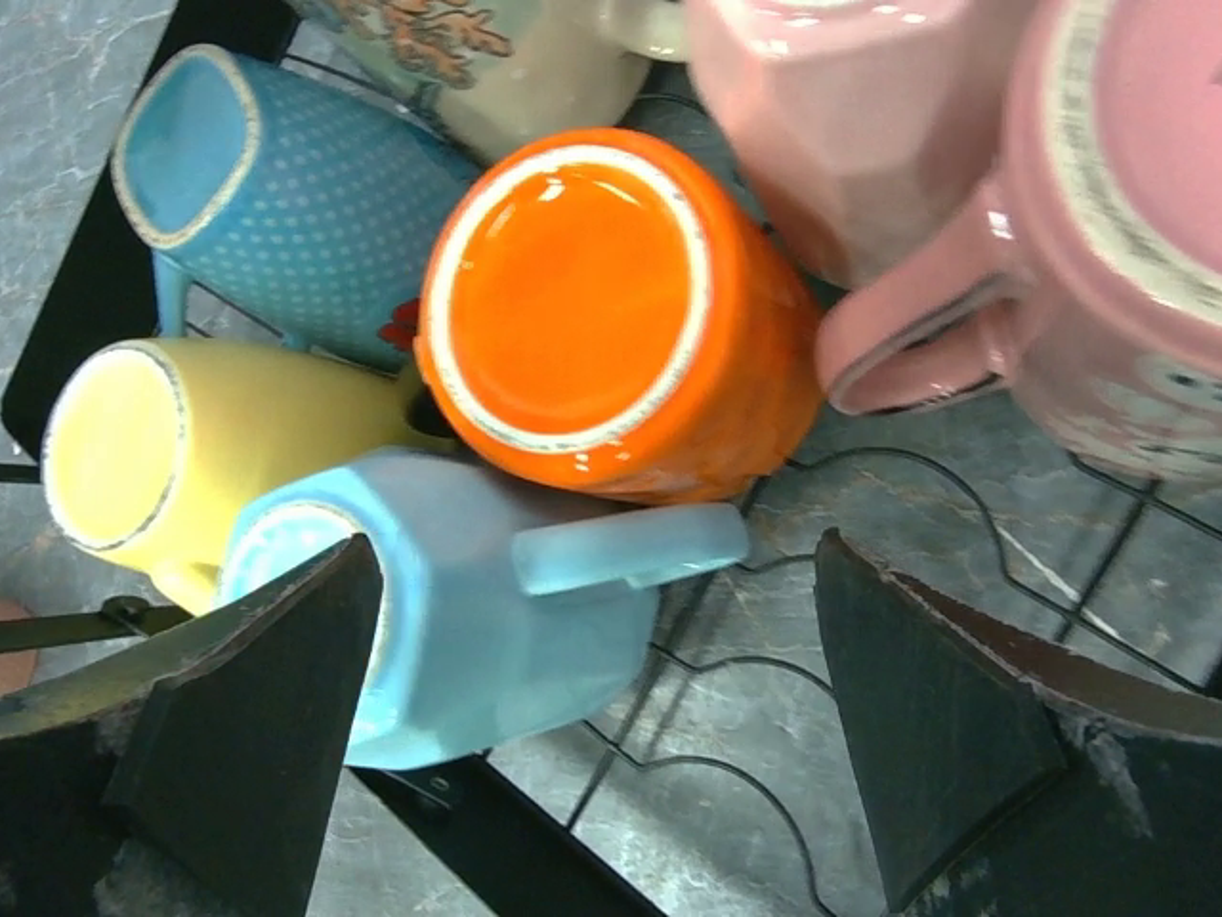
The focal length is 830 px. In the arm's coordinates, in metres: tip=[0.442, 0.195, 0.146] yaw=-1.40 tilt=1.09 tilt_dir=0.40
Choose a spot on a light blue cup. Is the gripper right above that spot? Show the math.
Light blue cup: at (526, 572)
Spot straight below the gripper: (714, 566)
Error right in the image ≈ -0.029 m
Error up in the image ≈ -0.002 m
Image right, in the arm's axes = (cos(yaw), sin(yaw)) = (cos(-1.40), sin(-1.40)) = (0.170, -0.985)
Image up, in the arm's axes = (-sin(yaw), cos(yaw)) = (0.985, 0.170)
Move = error right × image right + error up × image up = -0.029 × (0.170, -0.985) + (-0.002) × (0.985, 0.170) = (-0.007, 0.028) m
Target = tip + move = (0.442, 0.195) + (-0.007, 0.028) = (0.435, 0.223) m
Distance to move = √((-0.007)² + 0.028²) = 0.029 m
Lined up (within 0.02 m)? 0.029 ≥ 0.02, so no
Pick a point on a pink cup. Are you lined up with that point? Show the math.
Pink cup: at (1165, 277)
Spot straight below the gripper: (714, 566)
Error right in the image ≈ 0.089 m
Error up in the image ≈ 0.035 m
Image right, in the arm's axes = (cos(yaw), sin(yaw)) = (cos(-1.40), sin(-1.40)) = (0.170, -0.985)
Image up, in the arm's axes = (-sin(yaw), cos(yaw)) = (0.985, 0.170)
Move = error right × image right + error up × image up = 0.089 × (0.170, -0.985) + 0.035 × (0.985, 0.170) = (0.050, -0.082) m
Target = tip + move = (0.442, 0.195) + (0.050, -0.082) = (0.492, 0.113) m
Distance to move = √(0.050² + (-0.082)²) = 0.096 m
Lined up (within 0.02 m)? 0.096 ≥ 0.02, so no
